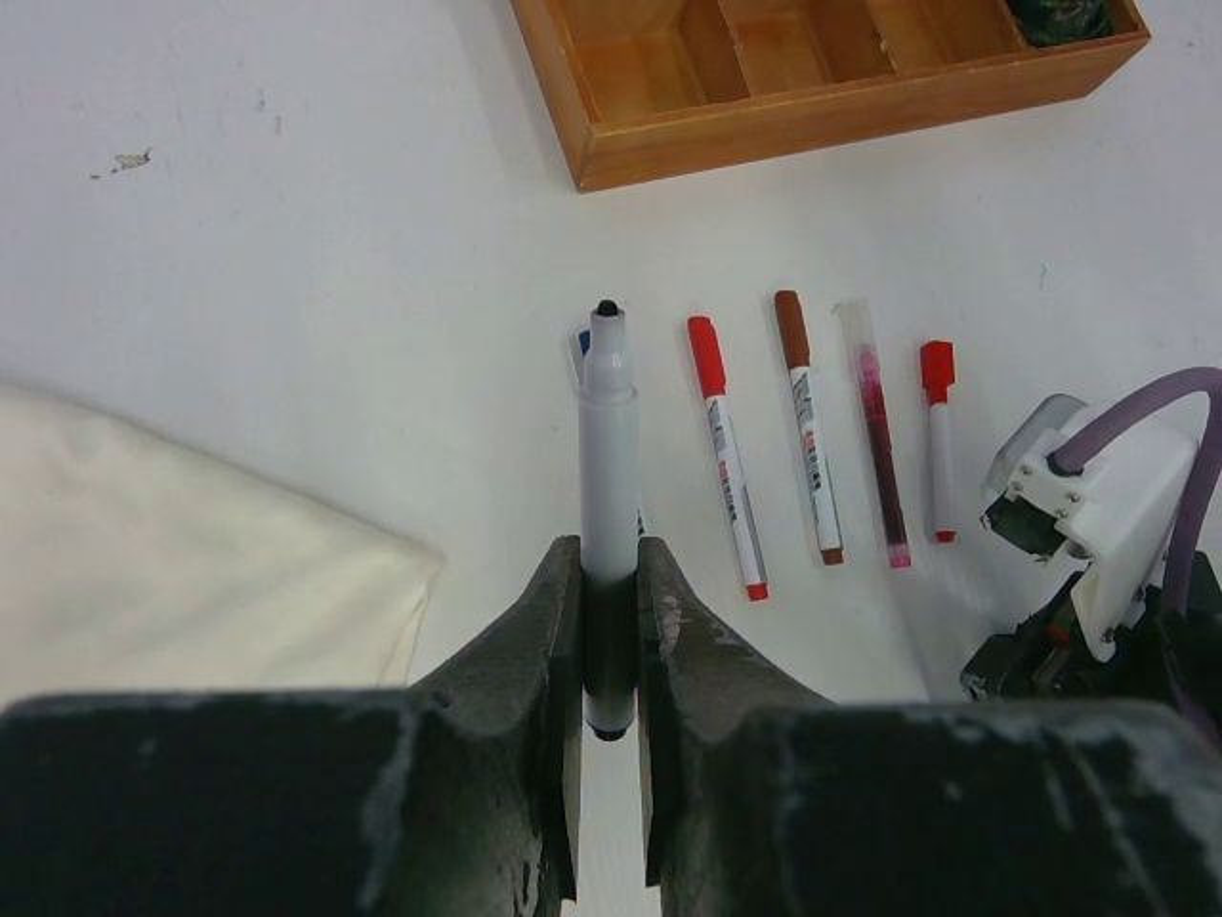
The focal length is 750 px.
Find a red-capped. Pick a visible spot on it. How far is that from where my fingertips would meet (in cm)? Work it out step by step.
Where the fingertips would meet: at (610, 553), depth ~ 14.9 cm
Red-capped: at (701, 333), depth ~ 36.7 cm
Ahead = object depth - fingertip depth = 36.7 - 14.9 = 21.8 cm
Right of the fingertips ~ 4.1 cm
Down from the fingertips ~ -8.0 cm
Total distance = sqrt(ahead**2 + right**2 + down**2) = sqrt(21.8**2 + 4.1**2 + (-8.0)**2) = 23.6 cm
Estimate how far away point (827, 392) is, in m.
0.383
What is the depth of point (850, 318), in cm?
39.5
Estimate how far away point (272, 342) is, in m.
0.335
